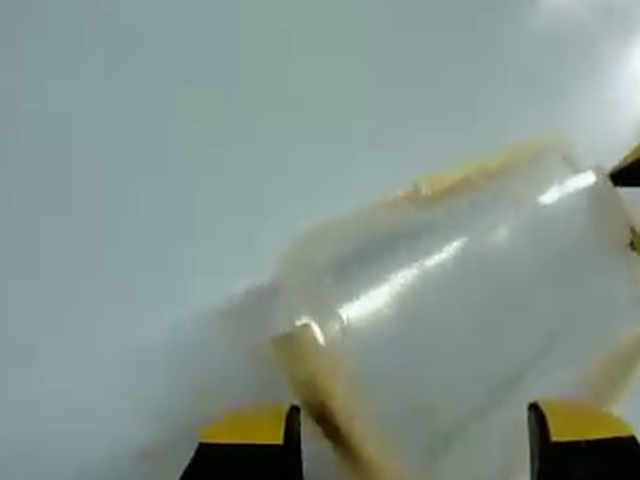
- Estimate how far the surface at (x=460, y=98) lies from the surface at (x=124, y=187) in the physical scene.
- Straight-line distance, the surface at (x=124, y=187) to the surface at (x=460, y=98): 22.6 centimeters.
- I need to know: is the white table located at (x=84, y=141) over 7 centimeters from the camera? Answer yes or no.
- Yes
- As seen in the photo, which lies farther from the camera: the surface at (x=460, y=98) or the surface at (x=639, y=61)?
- Seen from the camera, of the surface at (x=460, y=98) and the surface at (x=639, y=61) the further one is the surface at (x=639, y=61).
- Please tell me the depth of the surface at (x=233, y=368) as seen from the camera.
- The distance between the lens and the surface at (x=233, y=368) is 16.7 centimeters.
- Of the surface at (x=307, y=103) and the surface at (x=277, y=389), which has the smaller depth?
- Between the surface at (x=307, y=103) and the surface at (x=277, y=389), the one more in the foreground is the surface at (x=277, y=389).
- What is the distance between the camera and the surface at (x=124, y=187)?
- In this image, the depth of the surface at (x=124, y=187) is roughly 17.9 centimeters.
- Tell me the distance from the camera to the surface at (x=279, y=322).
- The distance between the lens and the surface at (x=279, y=322) is 17.9 centimeters.
